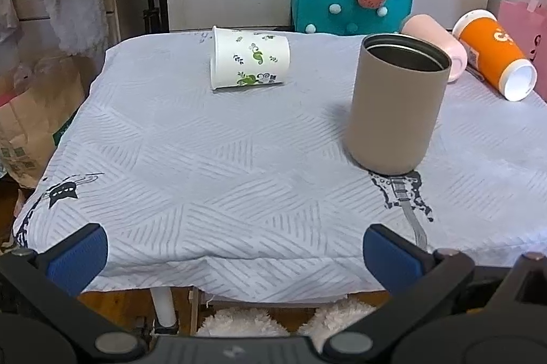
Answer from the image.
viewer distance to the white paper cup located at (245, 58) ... 41.1 cm
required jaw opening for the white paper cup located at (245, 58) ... 5.8 cm
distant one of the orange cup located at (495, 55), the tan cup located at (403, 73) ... The orange cup
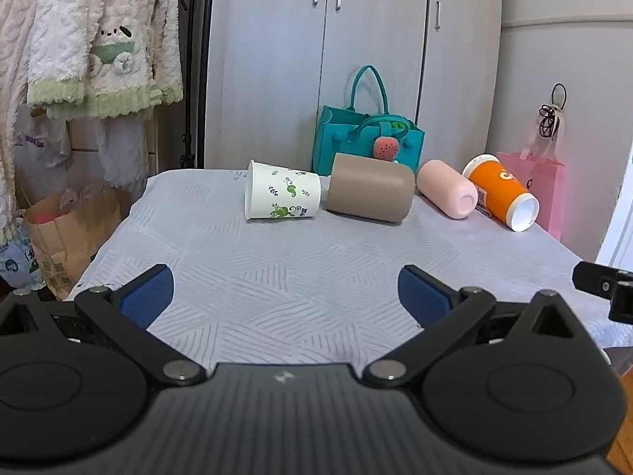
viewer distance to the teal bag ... 90.8 cm
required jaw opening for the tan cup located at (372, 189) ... 7.5 cm
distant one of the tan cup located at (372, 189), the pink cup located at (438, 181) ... The pink cup
